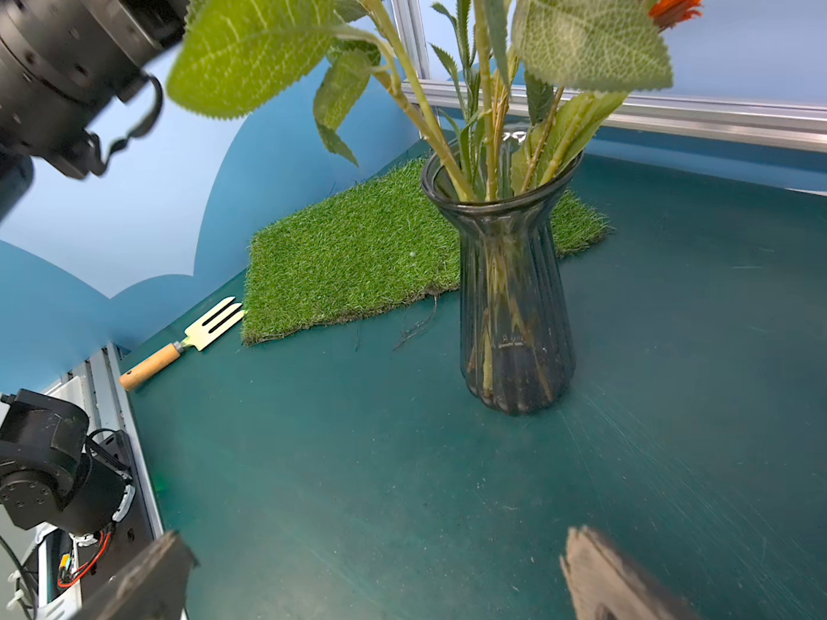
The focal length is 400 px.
| the vase at <517, 355> offset from gripper (L/R) | right: 12.2cm |
| camera range to the vase at <517, 355> | 33.0cm |
